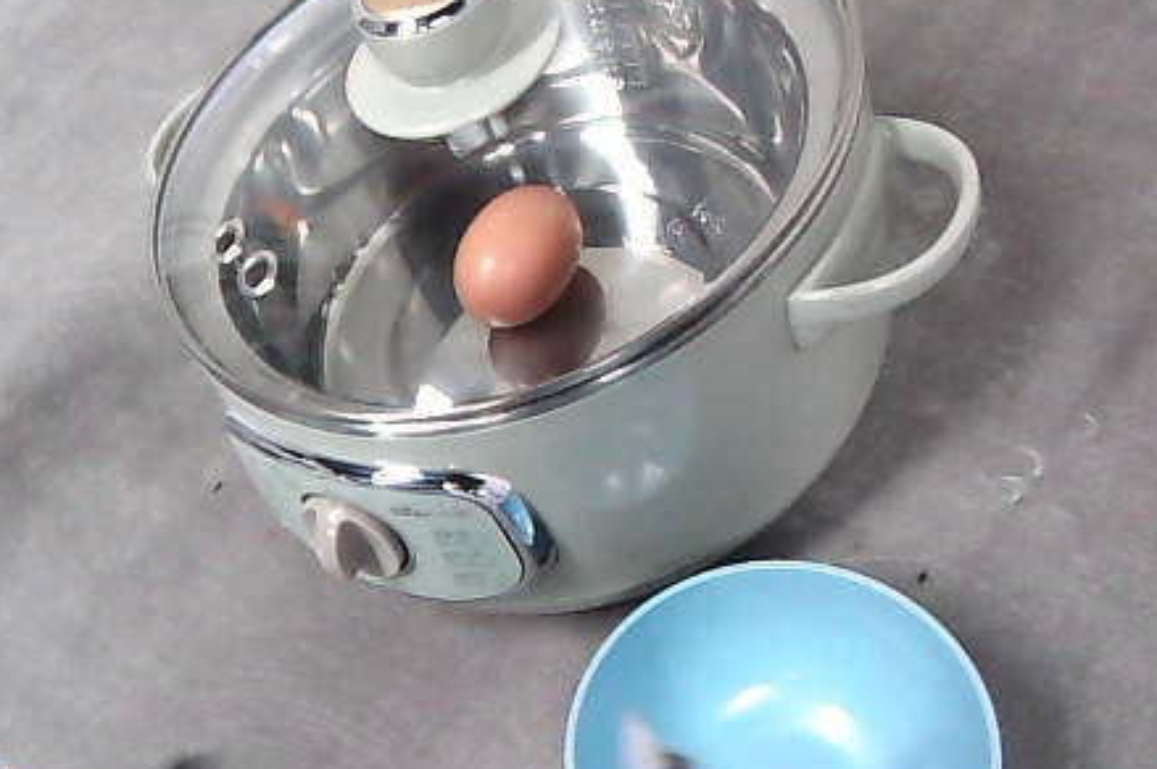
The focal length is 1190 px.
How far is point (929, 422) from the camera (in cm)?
43.3
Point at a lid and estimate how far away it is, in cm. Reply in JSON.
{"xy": [676, 82], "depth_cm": 42.2}
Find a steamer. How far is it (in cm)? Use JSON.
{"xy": [676, 446], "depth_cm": 34.5}
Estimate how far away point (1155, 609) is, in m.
0.376
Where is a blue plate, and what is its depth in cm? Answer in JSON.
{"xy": [786, 738], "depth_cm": 38.7}
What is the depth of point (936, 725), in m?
0.345
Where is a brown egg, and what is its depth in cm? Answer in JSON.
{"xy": [517, 251], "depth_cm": 42.6}
